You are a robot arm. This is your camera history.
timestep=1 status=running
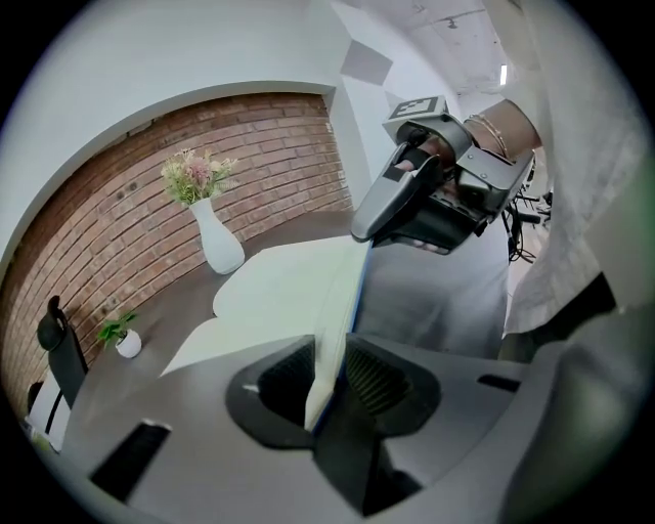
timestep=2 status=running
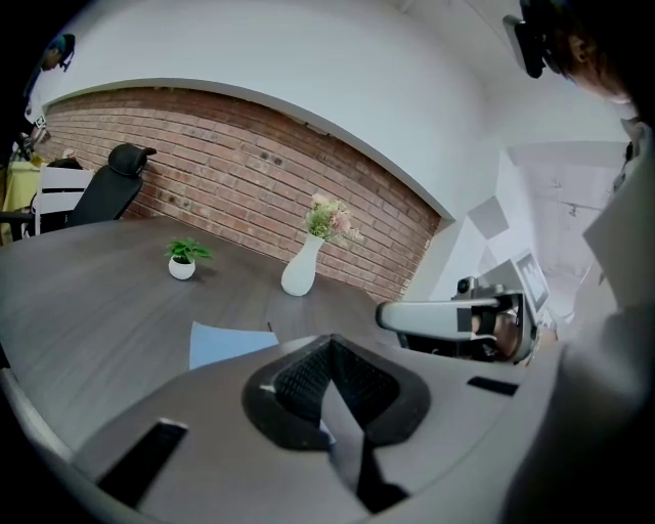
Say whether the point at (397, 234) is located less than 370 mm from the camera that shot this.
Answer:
No
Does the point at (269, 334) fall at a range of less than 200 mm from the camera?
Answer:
No
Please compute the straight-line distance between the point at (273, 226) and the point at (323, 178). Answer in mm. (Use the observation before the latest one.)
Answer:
About 408 mm
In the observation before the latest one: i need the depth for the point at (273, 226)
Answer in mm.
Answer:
About 731 mm
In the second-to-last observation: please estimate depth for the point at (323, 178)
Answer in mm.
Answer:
About 832 mm
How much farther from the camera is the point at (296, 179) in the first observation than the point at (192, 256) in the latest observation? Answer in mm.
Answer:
446 mm
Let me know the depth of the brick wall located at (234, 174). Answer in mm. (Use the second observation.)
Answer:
About 601 mm
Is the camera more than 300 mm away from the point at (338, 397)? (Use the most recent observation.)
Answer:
No
